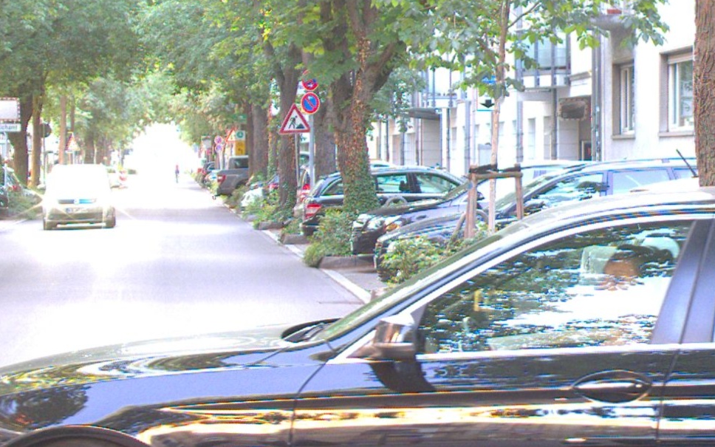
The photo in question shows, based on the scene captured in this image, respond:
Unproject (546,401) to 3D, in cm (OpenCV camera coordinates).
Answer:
(57, 53, 757)

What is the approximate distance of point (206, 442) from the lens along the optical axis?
7695 millimetres

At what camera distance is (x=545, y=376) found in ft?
24.7

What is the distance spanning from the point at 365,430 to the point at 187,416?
0.55 meters

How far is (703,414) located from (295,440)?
4.04 feet

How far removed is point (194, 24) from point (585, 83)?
23.2 metres

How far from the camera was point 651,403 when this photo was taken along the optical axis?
24.5 ft

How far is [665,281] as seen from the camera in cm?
781

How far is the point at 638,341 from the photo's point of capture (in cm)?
790

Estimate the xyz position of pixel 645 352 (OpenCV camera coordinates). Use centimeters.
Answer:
(91, 40, 794)

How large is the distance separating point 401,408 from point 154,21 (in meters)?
71.5

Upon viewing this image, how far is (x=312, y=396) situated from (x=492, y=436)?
0.56 metres

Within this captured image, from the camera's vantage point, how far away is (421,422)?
24.9 feet

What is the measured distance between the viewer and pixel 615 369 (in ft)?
24.6

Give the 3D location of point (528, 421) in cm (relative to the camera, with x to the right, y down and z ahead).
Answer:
(51, 58, 750)

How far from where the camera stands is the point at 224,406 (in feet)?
25.5

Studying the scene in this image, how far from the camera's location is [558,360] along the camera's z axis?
25.3 ft

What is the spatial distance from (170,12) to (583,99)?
19773mm
